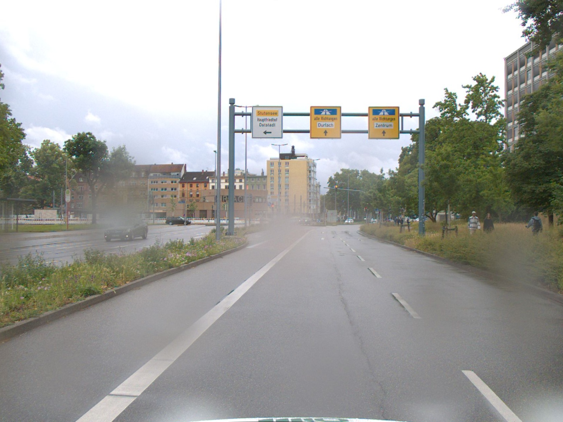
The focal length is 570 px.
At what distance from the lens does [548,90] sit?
1089cm

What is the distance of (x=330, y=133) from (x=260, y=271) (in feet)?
59.5

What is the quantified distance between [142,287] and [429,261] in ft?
41.5

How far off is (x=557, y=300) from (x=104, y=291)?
8.29 m

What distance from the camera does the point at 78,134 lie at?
224ft

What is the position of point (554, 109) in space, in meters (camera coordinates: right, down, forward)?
(5.34, -1.88, 11.18)

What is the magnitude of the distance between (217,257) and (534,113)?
11.2 meters

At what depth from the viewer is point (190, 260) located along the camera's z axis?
1589cm

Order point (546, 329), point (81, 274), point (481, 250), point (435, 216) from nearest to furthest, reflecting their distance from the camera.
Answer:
1. point (546, 329)
2. point (81, 274)
3. point (481, 250)
4. point (435, 216)

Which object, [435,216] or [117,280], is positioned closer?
[117,280]

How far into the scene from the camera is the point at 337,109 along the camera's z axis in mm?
31882

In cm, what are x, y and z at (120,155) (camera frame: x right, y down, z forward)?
(-2005, -660, 7065)

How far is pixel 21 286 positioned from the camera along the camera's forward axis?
26.6ft

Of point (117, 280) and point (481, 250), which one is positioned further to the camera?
point (481, 250)

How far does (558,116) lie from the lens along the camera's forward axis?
449 inches

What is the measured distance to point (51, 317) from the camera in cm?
749

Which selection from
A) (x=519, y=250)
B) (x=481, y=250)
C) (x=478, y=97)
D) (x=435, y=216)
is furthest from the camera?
(x=435, y=216)

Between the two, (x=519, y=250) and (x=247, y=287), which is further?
(x=519, y=250)

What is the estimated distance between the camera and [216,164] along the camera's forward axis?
2672 cm

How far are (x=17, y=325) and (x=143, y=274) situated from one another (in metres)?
5.04

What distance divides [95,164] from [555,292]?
209 ft

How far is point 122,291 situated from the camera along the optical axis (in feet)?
33.3

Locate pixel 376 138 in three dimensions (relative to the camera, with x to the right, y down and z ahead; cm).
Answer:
(533, -389, 3190)
